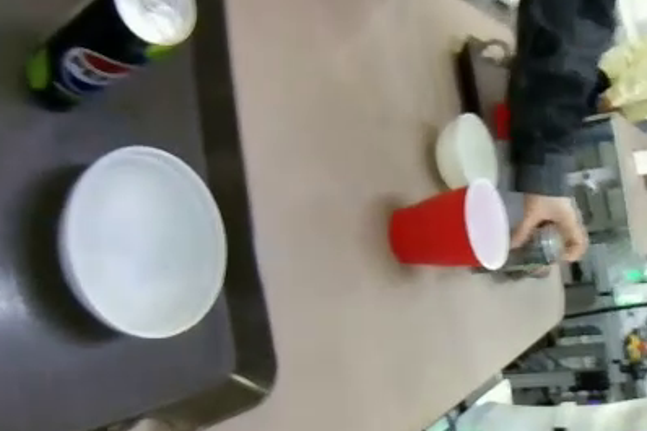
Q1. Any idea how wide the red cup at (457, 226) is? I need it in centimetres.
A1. 8.0 centimetres

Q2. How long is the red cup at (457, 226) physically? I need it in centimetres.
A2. 14.1 centimetres

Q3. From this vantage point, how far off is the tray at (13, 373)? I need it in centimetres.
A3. 29.2 centimetres

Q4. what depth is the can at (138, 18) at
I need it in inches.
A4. 10.6 inches

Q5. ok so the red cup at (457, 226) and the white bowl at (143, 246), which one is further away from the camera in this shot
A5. the red cup

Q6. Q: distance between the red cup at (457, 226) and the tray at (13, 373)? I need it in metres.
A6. 0.448 metres

